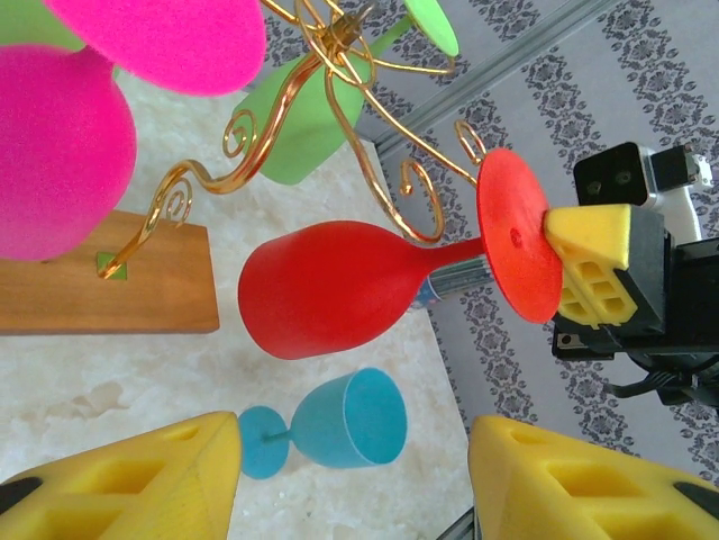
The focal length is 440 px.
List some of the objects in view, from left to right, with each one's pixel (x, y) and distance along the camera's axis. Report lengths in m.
- pink wine glass: [69, 143]; 0.169 m
- brown wooden board: [167, 286]; 0.439 m
- blue wine glass: [357, 419]; 0.416 m

